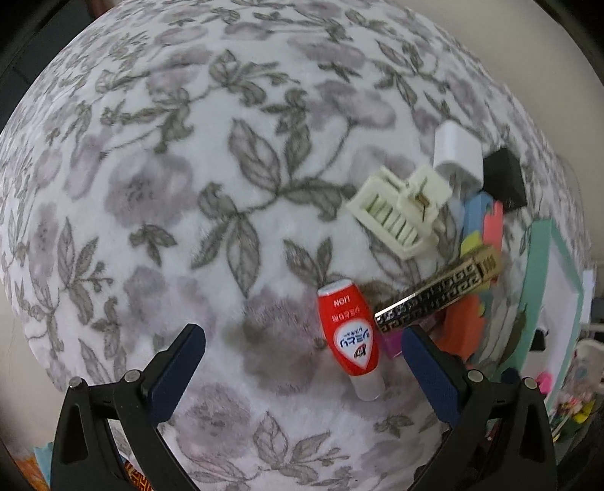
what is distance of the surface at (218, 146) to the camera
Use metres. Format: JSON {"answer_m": 0.131}
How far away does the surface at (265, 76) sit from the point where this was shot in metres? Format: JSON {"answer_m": 0.142}
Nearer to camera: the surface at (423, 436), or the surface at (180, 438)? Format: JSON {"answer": "surface at (180, 438)"}
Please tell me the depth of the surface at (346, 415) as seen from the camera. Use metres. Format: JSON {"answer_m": 0.121}
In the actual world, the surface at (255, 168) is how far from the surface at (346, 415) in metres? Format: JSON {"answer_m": 0.166}
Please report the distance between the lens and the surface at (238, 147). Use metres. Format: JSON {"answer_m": 0.133}
